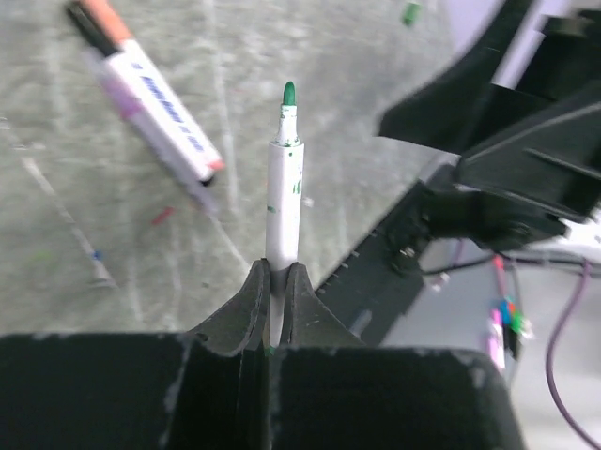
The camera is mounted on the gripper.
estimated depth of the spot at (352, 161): 379 mm
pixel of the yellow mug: no yellow mug in this image
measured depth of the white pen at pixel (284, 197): 130 mm
